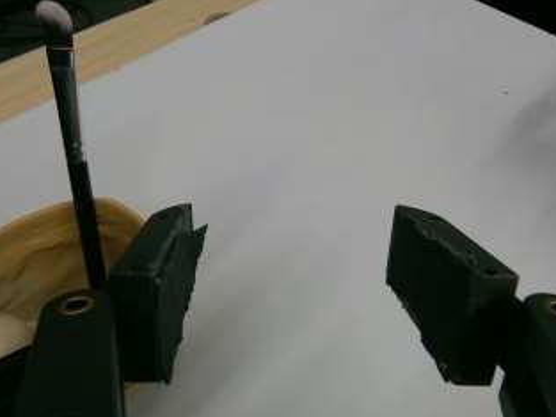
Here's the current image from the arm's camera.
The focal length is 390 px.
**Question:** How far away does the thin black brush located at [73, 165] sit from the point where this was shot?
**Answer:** 142 millimetres or so.

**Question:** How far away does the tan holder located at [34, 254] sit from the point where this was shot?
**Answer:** 158 millimetres or so.

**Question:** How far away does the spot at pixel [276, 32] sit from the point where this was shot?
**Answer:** 388 millimetres or so.

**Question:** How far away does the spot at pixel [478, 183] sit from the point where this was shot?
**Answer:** 304 millimetres or so.

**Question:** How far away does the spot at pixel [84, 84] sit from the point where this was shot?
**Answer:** 312 millimetres or so.

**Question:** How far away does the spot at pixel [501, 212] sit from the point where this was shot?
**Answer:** 290 millimetres or so.

